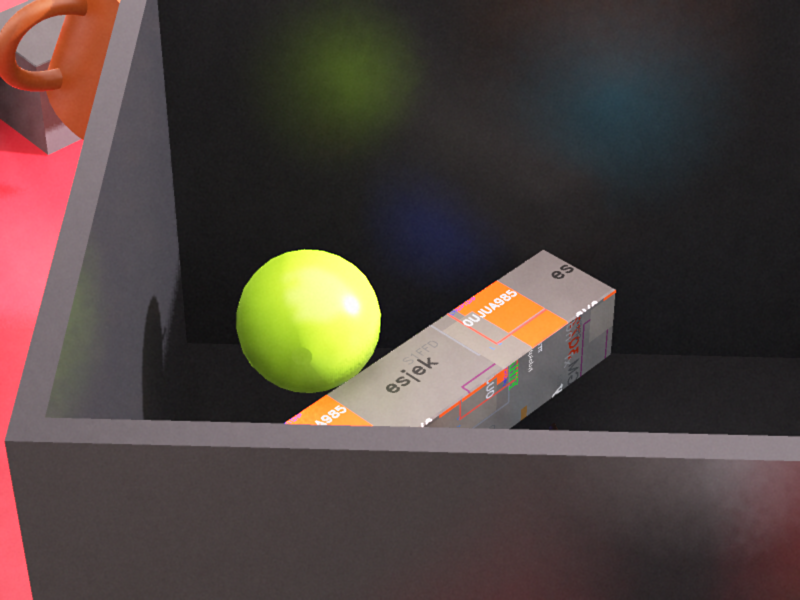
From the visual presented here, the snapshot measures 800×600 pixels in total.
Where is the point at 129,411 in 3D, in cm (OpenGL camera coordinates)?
(-11.1, -4.6, -77.1)

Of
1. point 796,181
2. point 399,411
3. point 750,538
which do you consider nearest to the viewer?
point 750,538

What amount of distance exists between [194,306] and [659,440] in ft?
1.28

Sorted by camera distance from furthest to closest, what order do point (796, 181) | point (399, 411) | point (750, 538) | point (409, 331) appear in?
1. point (409, 331)
2. point (796, 181)
3. point (399, 411)
4. point (750, 538)

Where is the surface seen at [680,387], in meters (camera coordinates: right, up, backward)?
(0.139, -0.043, -0.930)

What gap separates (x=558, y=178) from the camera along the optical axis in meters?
0.88

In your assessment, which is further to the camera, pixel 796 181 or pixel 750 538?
pixel 796 181

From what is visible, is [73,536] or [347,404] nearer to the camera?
[73,536]

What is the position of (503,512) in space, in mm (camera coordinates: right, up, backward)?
(33, -68, -606)

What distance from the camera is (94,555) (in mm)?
625

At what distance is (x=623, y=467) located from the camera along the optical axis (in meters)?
0.59

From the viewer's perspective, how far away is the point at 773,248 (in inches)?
35.51

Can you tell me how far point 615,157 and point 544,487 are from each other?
0.996 feet

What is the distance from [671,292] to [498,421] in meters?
0.14

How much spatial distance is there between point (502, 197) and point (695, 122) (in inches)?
3.82

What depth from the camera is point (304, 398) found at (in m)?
0.92

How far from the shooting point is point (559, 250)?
35.67 inches

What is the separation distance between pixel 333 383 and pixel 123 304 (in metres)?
0.11

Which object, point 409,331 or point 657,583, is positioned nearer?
point 657,583

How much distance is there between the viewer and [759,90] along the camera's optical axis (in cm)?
84.3

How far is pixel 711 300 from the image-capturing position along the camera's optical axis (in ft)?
3.03

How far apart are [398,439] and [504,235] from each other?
32.1 centimetres

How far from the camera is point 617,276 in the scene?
0.92 m
